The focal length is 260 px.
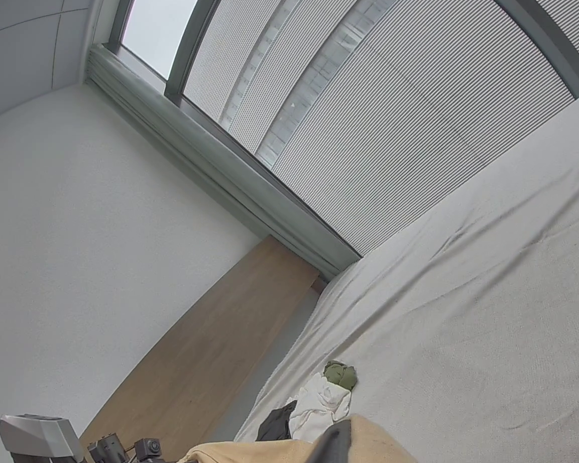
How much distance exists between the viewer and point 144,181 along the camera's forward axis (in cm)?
155.2

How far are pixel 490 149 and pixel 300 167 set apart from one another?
980mm

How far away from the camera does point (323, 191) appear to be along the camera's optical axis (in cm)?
148.7

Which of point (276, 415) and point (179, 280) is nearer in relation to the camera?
point (276, 415)

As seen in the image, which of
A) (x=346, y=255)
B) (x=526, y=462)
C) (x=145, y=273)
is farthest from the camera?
(x=346, y=255)

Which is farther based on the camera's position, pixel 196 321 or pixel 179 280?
pixel 179 280

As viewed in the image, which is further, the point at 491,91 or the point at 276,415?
the point at 491,91

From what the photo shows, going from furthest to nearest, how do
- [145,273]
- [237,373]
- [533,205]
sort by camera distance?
[145,273]
[237,373]
[533,205]

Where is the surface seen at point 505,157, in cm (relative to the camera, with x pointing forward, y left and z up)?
(71.0, -72.1, 29.8)

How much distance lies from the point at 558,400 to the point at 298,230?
1.364 metres

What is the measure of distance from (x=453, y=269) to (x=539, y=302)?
26.3cm

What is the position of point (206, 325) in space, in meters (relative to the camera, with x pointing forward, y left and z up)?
(1.121, 0.385, -0.403)

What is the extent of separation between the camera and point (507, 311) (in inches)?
10.97

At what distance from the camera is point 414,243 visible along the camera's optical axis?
2.823 ft

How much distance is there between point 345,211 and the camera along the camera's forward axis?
1458mm

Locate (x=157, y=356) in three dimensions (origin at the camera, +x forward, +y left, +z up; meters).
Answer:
(0.957, 0.559, -0.472)

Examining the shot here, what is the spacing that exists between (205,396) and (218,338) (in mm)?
261

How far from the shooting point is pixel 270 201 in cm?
146.1

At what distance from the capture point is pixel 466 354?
0.956 ft

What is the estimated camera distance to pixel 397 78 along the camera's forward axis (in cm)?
104.2

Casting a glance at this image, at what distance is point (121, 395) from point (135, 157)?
1.386 metres

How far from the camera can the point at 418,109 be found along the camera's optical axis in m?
1.049

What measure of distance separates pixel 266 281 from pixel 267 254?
7.31 inches
